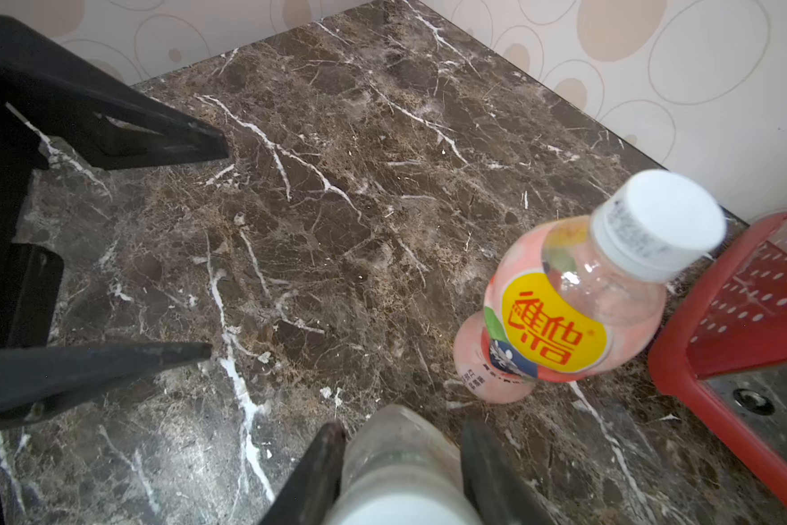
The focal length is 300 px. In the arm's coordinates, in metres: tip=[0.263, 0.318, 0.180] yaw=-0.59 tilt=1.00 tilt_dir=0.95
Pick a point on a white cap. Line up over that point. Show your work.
White cap: pixel (660, 222)
Spot straight below the gripper: (393, 450)
Gap right in the picture ≈ 0.071 m
Gap up in the picture ≈ 0.051 m
Picture right, in the arm's axes = (cos(yaw), sin(yaw)) = (cos(-0.59), sin(-0.59)) = (0.831, -0.556)
Picture up, in the arm's axes = (-sin(yaw), cos(yaw)) = (0.556, 0.831)
Move = gap right × picture right + gap up × picture up = 0.071 × (0.831, -0.556) + 0.051 × (0.556, 0.831) = (0.087, 0.003) m
Goal = tip + move = (0.263, 0.318) + (0.087, 0.003) = (0.350, 0.321) m
Distance to move = √(0.087² + 0.003²) = 0.087 m
Lined up to begin with (within 0.02 m)? 0.087 ≥ 0.02, so no
